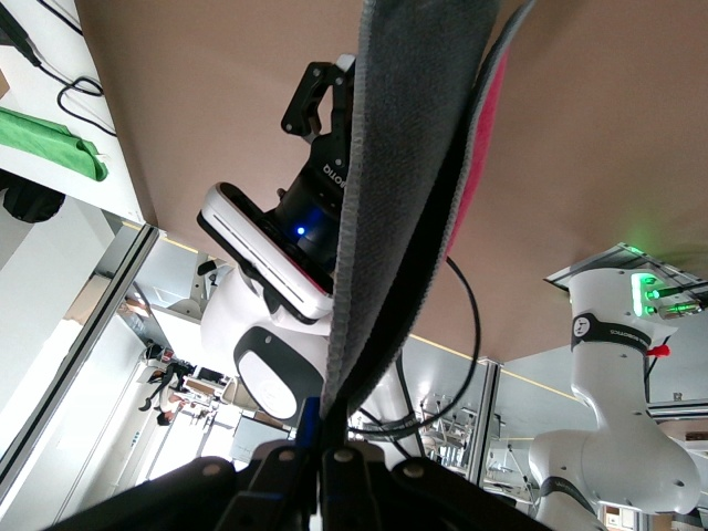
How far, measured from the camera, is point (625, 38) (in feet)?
1.444

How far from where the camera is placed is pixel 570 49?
467 millimetres

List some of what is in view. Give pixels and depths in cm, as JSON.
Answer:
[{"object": "grey cloth", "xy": [409, 165], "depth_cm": 16.1}]

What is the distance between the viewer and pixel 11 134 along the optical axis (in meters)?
0.956

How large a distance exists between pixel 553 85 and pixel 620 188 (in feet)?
0.699

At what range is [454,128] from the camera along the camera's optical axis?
6.98 inches

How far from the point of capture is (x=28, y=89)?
0.824 meters

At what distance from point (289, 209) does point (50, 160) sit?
3.451 ft

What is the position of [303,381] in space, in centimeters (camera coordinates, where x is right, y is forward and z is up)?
(-5.0, 40.1, -10.7)

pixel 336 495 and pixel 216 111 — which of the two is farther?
pixel 216 111

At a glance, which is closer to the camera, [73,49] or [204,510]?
[204,510]

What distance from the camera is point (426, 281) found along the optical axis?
0.170m

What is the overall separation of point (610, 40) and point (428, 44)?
0.401 m

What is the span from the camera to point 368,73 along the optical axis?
0.489 feet

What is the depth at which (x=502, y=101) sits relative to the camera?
1.804ft

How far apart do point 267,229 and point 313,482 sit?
231mm

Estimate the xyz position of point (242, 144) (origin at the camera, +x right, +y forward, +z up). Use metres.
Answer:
(-0.210, 0.788, 0.227)

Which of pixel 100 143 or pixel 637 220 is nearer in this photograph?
pixel 637 220
